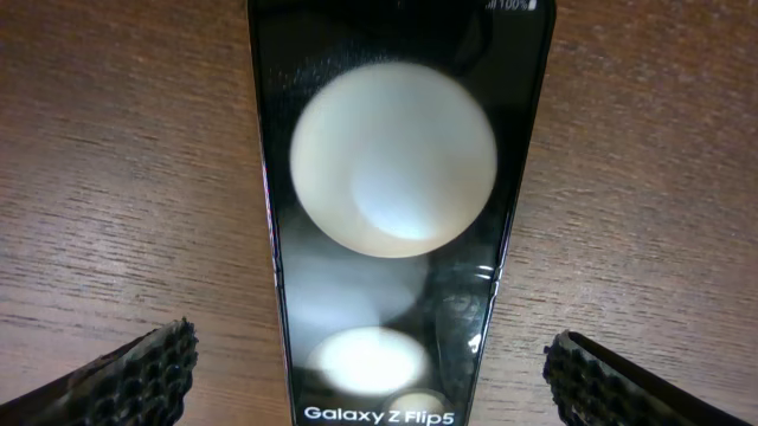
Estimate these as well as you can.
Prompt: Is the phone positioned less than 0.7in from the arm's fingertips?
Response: no

